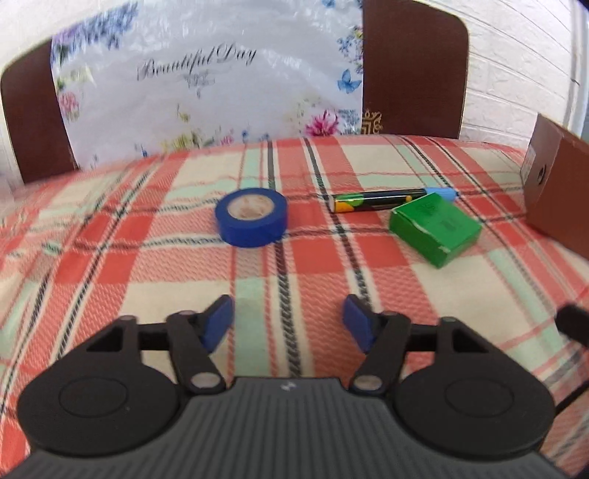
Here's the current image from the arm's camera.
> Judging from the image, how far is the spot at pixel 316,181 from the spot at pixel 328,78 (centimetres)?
19 centimetres
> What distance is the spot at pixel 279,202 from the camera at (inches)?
8 inches
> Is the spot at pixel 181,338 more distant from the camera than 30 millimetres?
yes
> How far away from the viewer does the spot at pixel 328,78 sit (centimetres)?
34 centimetres
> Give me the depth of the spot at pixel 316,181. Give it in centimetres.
27 centimetres
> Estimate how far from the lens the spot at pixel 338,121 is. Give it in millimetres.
387 millimetres
